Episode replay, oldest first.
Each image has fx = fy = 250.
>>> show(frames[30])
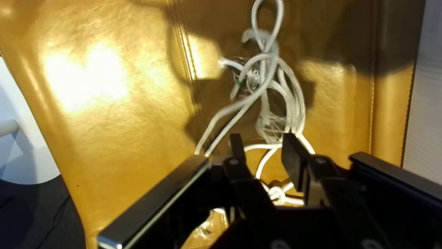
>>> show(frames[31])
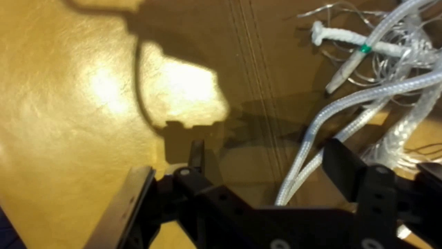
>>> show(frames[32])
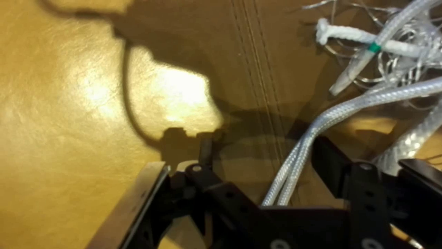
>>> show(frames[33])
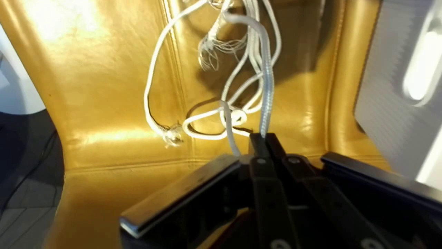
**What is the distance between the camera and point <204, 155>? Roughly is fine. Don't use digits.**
Forty-one centimetres.

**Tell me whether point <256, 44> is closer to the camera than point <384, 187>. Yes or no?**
No.

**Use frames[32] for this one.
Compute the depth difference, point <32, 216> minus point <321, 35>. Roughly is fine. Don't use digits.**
Four centimetres.

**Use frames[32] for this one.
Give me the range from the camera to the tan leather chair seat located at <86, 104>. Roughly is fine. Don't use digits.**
Sixteen centimetres.

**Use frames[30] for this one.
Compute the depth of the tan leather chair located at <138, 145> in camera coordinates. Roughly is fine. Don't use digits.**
Thirty-five centimetres.

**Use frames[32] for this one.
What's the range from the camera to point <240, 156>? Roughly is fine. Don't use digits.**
Sixteen centimetres.

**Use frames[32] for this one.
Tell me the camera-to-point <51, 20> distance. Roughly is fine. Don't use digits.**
Fifteen centimetres.

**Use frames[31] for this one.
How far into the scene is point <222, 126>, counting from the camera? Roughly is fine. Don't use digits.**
Seventeen centimetres.

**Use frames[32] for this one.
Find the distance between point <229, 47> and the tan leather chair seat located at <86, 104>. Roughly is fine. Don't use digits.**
Ten centimetres.

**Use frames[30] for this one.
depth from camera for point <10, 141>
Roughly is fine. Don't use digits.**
One hundred eighteen centimetres.

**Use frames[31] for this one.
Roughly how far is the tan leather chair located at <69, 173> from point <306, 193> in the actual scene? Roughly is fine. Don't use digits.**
Eighteen centimetres.

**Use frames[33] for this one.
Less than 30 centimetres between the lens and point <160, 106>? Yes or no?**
No.

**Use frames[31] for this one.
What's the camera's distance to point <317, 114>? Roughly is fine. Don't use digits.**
Sixteen centimetres.

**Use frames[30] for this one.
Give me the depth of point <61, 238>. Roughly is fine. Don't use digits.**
One hundred thirty-three centimetres.

